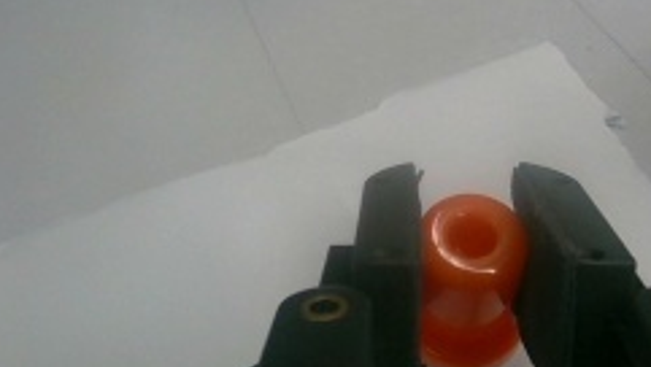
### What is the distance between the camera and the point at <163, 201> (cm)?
14.2

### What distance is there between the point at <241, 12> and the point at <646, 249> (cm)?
13.0

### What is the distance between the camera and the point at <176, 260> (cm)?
13.3

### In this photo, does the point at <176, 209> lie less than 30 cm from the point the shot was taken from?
Yes

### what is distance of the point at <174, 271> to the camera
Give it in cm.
13.1

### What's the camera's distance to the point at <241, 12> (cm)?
18.1

